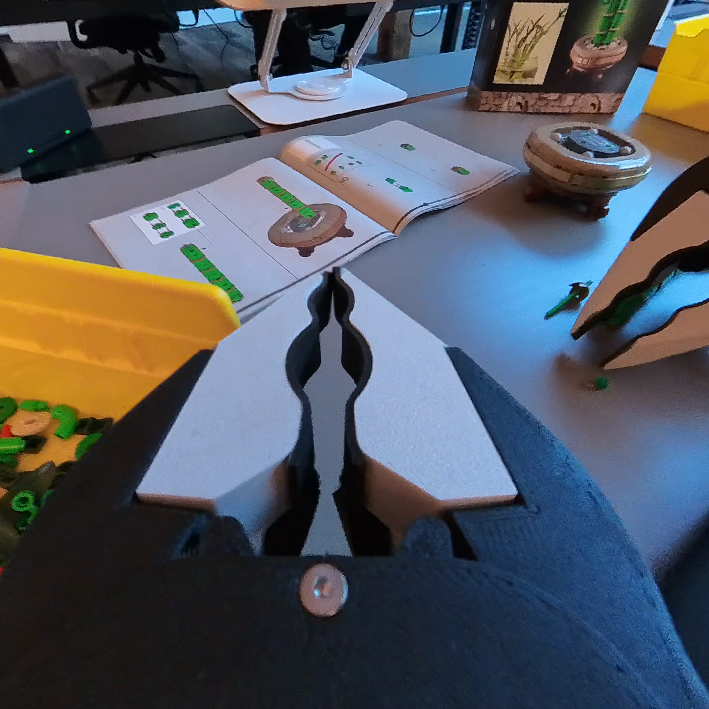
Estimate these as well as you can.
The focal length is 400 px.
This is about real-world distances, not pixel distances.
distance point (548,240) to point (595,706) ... 35.6 cm
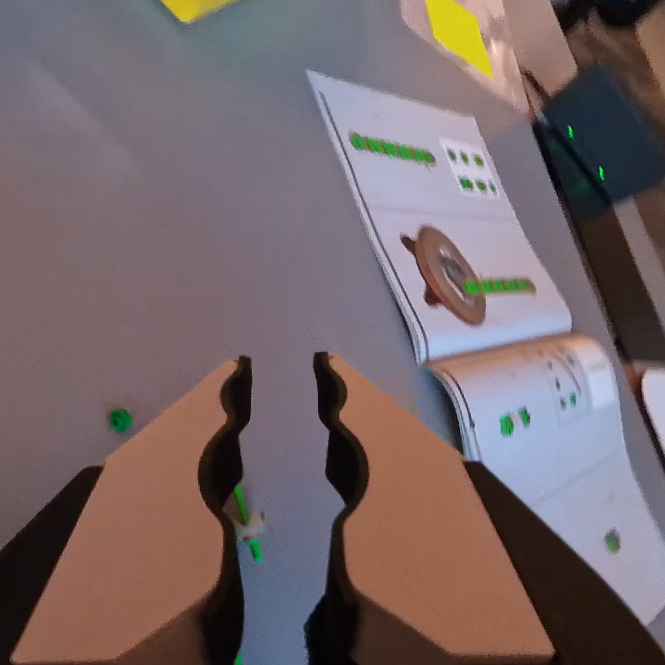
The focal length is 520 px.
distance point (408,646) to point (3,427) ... 14.7 cm
